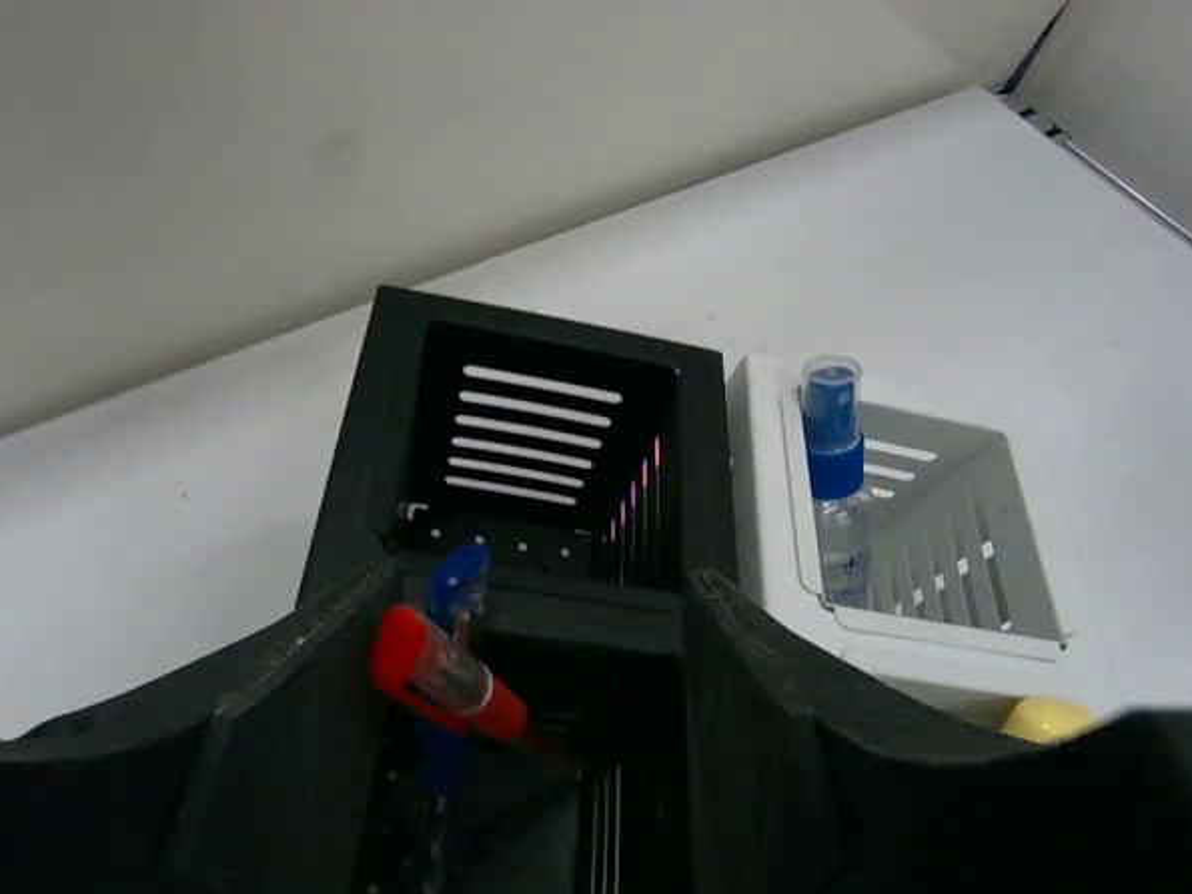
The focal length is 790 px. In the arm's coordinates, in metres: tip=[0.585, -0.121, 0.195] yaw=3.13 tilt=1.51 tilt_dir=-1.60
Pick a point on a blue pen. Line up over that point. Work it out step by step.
Blue pen: pixel (455, 594)
Where the gripper would land: (455, 792)
Offset right in the picture ≈ -0.014 m
Offset up in the picture ≈ 0.009 m
Picture right, in the arm's axes = (cos(yaw), sin(yaw)) = (cos(3.13), sin(3.13)) = (-1.000, 0.012)
Picture up, in the arm's axes = (-sin(yaw), cos(yaw)) = (-0.012, -1.000)
Move = offset right × picture right + offset up × picture up = -0.014 × (-1.000, 0.012) + 0.009 × (-0.012, -1.000) = (0.014, -0.009) m
New position = tip + move = (0.585, -0.121) + (0.014, -0.009) = (0.599, -0.130) m
Distance to move = √(0.014² + (-0.009)²) = 0.017 m
Lined up before the move (within 0.02 m)? 0.017 < 0.02, so yes
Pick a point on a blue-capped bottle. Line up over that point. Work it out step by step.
Blue-capped bottle: pixel (830, 480)
Where the gripper would land: (455, 792)
Offset right in the picture ≈ 0.097 m
Offset up in the picture ≈ 0.070 m
Picture right, in the arm's axes = (cos(yaw), sin(yaw)) = (cos(3.13), sin(3.13)) = (-1.000, 0.012)
Picture up, in the arm's axes = (-sin(yaw), cos(yaw)) = (-0.012, -1.000)
Move = offset right × picture right + offset up × picture up = 0.097 × (-1.000, 0.012) + 0.070 × (-0.012, -1.000) = (-0.098, -0.069) m
New position = tip + move = (0.585, -0.121) + (-0.098, -0.069) = (0.487, -0.190) m
Distance to move = √((-0.098)² + (-0.069)²) = 0.120 m
Lined up before the move (within 0.02 m)? 0.120 ≥ 0.02, so no
